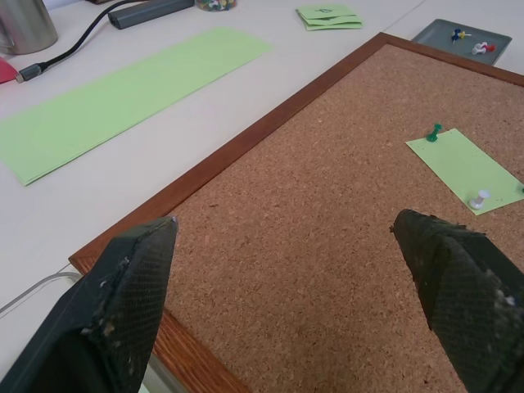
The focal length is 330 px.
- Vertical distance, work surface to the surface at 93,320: 4.6 inches
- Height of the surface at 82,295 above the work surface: 4.5 inches
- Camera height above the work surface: 6.8 inches
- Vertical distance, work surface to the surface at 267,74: 0.0 inches
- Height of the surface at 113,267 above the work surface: 4.4 inches
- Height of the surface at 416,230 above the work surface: 4.0 inches
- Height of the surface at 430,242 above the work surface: 4.2 inches
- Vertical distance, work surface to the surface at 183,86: 0.0 inches
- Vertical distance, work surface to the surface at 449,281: 4.2 inches
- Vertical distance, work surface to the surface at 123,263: 4.4 inches
